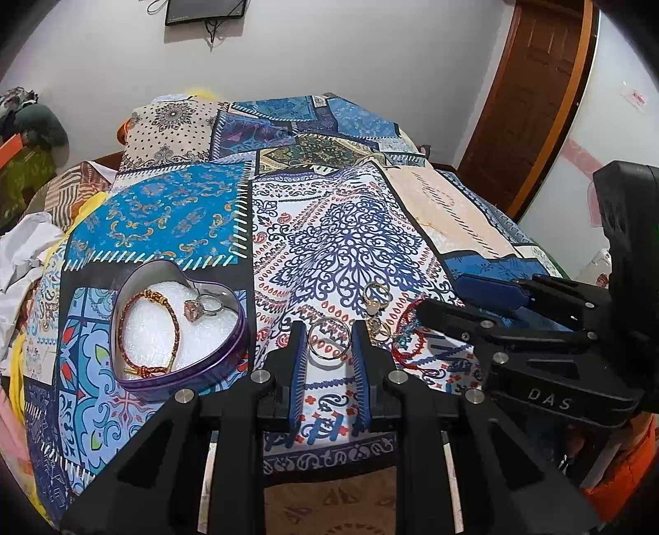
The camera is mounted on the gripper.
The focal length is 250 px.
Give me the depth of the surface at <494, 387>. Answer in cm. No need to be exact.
In this image, the depth of the surface at <494, 387> is roughly 7 cm.

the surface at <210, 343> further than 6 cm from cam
Yes

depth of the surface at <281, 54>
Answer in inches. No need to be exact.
The surface at <281, 54> has a depth from the camera of 39 in.

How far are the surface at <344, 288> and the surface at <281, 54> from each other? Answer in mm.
The distance from the surface at <344, 288> to the surface at <281, 54> is 1428 mm.

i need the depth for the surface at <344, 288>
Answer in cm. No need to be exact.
The distance between the lens and the surface at <344, 288> is 17 cm.

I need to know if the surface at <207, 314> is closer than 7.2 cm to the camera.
No

